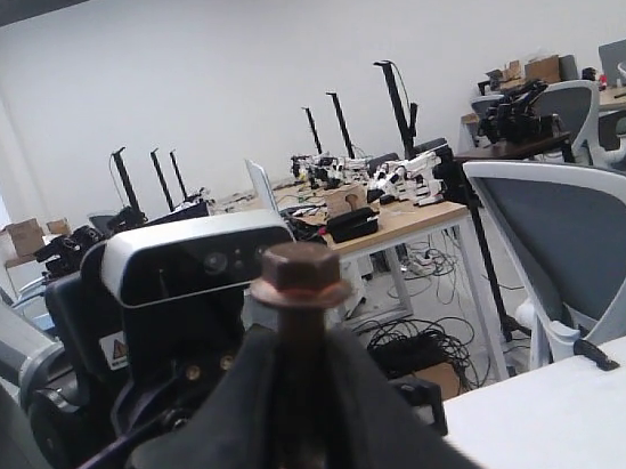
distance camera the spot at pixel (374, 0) 4.56 m.
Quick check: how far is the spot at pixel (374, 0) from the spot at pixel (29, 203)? 3.26 m.
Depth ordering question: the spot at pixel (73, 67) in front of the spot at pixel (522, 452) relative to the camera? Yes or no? No.
